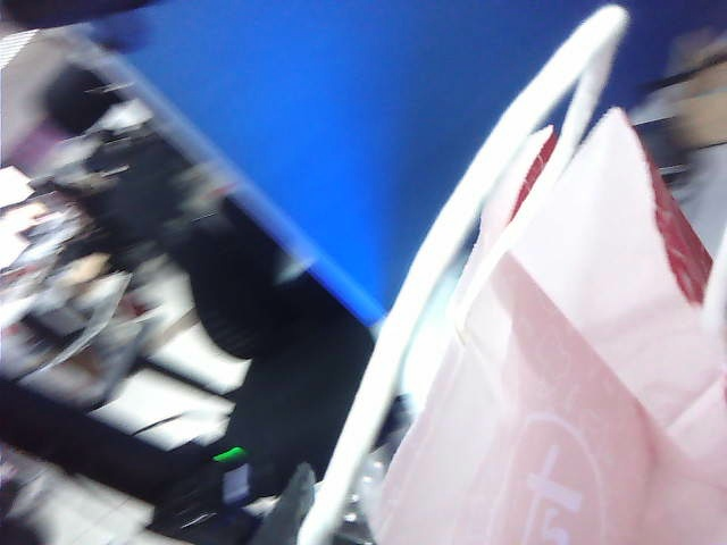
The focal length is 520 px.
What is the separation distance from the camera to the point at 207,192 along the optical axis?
126.5 cm

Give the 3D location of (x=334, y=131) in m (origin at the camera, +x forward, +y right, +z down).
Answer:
(0.550, -0.038, -0.149)

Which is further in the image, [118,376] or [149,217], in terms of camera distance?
[149,217]

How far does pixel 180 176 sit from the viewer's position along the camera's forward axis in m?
1.30

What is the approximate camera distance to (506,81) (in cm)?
56.5

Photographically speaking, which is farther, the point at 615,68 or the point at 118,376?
the point at 118,376

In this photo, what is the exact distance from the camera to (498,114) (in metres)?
0.58

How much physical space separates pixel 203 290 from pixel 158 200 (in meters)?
0.26

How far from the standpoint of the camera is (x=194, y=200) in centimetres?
128.0

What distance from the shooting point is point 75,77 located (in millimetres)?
1174

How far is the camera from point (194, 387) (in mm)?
1301

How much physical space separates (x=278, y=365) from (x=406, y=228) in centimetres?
82.3

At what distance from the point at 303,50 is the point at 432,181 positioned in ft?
0.65

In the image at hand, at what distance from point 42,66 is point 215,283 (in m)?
5.15

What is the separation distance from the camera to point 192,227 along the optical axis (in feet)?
4.11

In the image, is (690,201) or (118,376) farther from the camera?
(118,376)

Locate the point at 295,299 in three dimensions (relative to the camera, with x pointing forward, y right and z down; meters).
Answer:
(1.365, -0.196, 0.075)
